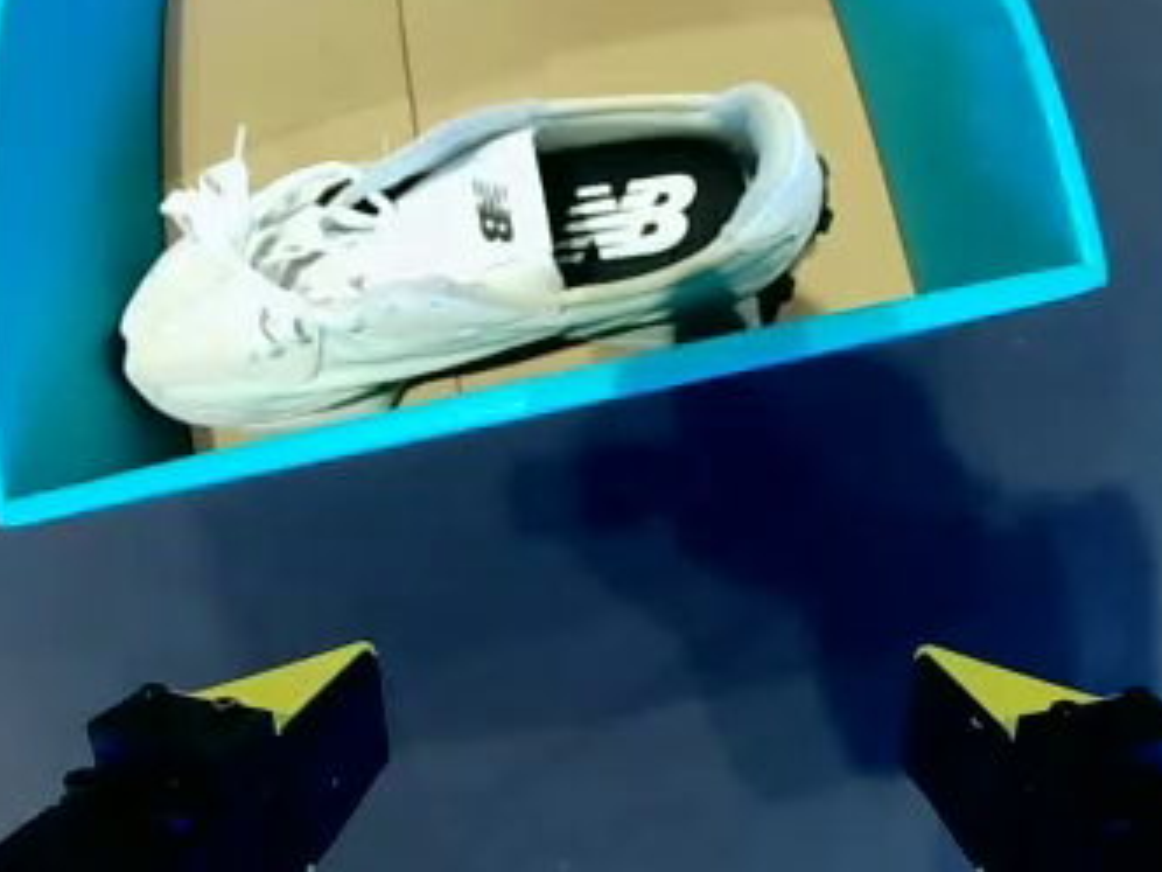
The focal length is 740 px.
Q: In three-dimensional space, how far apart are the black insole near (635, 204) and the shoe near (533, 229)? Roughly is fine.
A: 7cm
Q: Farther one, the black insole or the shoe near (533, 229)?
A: the black insole
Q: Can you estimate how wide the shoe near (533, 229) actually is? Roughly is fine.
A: 8cm
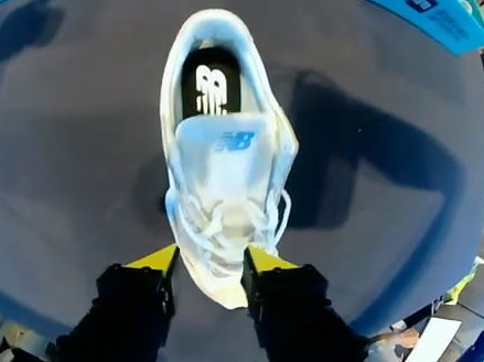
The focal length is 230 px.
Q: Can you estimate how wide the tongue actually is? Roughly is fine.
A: 6cm
